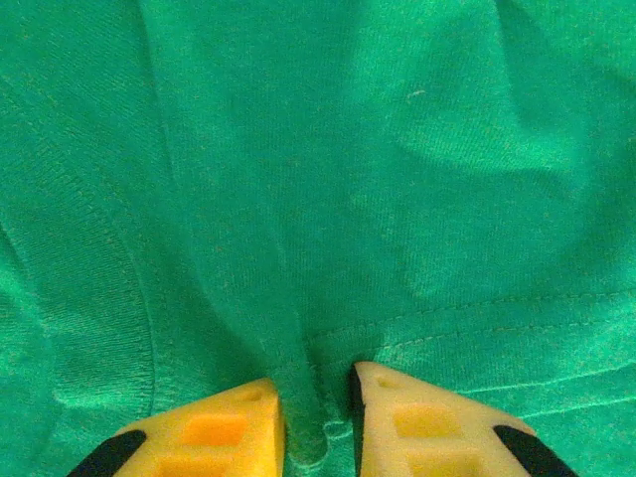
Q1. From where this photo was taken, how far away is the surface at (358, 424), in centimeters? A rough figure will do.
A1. The depth is 8 centimeters.

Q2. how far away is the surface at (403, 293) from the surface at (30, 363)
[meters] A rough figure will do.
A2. About 0.09 meters, straight-line.

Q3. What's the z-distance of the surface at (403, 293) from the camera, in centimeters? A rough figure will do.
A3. The surface at (403, 293) sits about 9 centimeters away.

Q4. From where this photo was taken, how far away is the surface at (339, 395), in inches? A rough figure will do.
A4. The depth is 4 inches.

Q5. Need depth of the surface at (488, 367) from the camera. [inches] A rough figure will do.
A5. Close to 4 inches.

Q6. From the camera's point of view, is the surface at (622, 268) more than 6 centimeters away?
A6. yes

